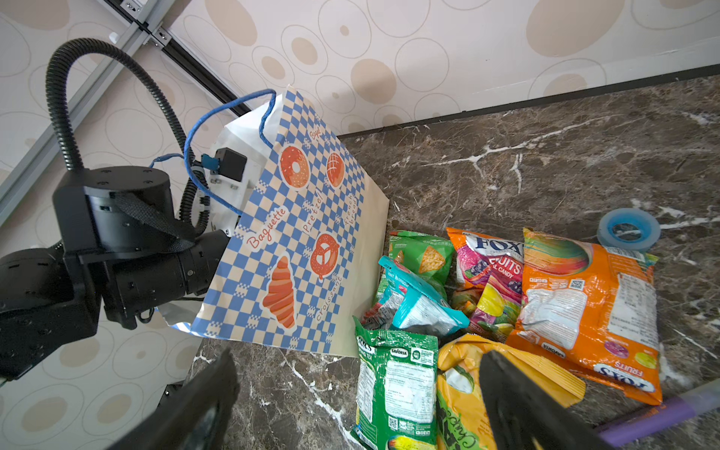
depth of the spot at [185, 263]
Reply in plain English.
The spot at [185, 263] is at a depth of 243 mm.
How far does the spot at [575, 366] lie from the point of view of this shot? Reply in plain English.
The depth of the spot at [575, 366] is 260 mm.
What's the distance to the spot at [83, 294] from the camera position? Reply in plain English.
The range from the camera to the spot at [83, 294] is 191 mm.
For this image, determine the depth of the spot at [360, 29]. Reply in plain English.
In this image, the depth of the spot at [360, 29] is roughly 461 mm.
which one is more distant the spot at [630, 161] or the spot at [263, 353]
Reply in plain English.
Of the spot at [630, 161] and the spot at [263, 353], the one farther from the camera is the spot at [263, 353].
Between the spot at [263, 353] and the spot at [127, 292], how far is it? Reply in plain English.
Measured point to point, the spot at [127, 292] and the spot at [263, 353] are 378 mm apart.
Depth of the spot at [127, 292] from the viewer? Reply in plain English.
Along the camera's viewing axis, the spot at [127, 292] is 212 mm out.
